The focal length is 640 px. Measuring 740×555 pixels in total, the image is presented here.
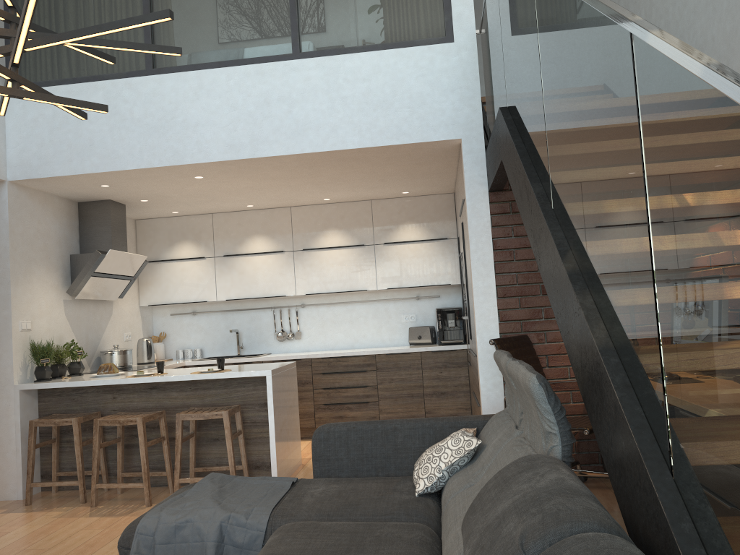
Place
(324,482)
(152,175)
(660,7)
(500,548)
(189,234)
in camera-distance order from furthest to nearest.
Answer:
(189,234) → (152,175) → (660,7) → (324,482) → (500,548)

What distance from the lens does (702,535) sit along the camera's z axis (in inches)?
45.9

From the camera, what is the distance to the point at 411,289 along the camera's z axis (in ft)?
22.7

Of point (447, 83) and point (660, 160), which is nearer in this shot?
point (660, 160)

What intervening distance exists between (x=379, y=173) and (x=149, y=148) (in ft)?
6.08

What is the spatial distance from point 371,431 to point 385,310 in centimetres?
376

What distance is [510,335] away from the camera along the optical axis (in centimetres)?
444

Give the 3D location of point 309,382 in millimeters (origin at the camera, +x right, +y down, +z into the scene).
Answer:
(-602, 1050, 6399)

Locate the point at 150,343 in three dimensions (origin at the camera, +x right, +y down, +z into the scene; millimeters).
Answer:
(-2223, 670, 6495)

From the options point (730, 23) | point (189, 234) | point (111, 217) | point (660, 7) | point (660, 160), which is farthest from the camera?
point (189, 234)

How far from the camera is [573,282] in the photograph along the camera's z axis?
6.37 ft

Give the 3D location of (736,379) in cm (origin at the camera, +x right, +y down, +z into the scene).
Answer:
(56, 16, 98)

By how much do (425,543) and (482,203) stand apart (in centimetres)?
275

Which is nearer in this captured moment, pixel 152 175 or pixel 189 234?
pixel 152 175

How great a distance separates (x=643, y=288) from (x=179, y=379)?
12.8 ft

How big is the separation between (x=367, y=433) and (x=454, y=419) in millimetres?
438

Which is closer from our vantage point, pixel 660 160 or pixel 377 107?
pixel 660 160

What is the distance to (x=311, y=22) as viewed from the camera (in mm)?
4757

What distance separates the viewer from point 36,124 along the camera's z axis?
4.90m

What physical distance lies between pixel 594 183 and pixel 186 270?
574 cm

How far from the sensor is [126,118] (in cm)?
482

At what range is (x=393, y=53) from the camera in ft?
15.2

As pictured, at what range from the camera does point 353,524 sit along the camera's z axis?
95.4 inches
